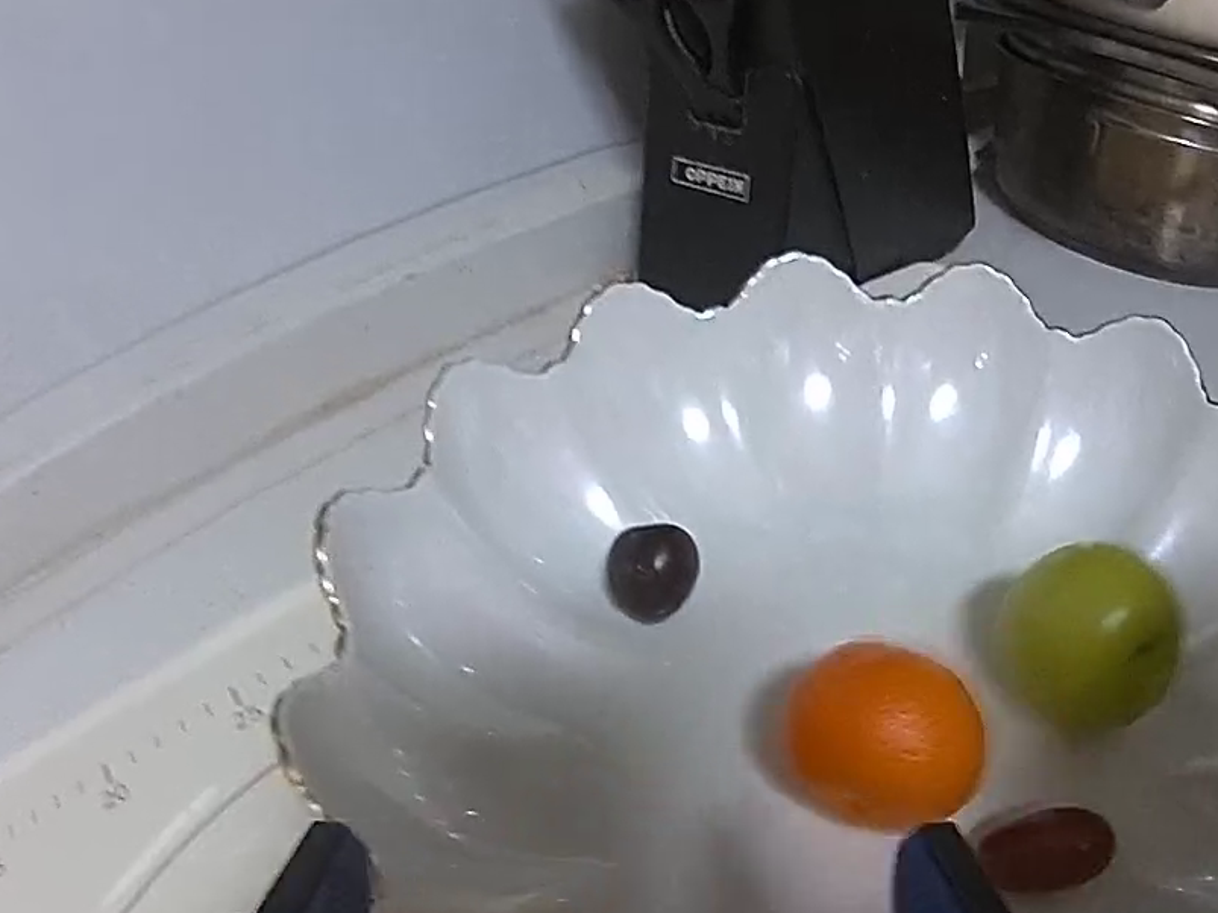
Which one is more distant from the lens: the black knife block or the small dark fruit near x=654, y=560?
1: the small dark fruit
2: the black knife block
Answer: 2: the black knife block
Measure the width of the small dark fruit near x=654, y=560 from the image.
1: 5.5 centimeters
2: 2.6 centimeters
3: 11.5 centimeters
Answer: 2: 2.6 centimeters
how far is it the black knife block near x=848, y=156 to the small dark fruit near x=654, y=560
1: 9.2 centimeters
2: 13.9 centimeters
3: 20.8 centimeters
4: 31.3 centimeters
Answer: 3: 20.8 centimeters
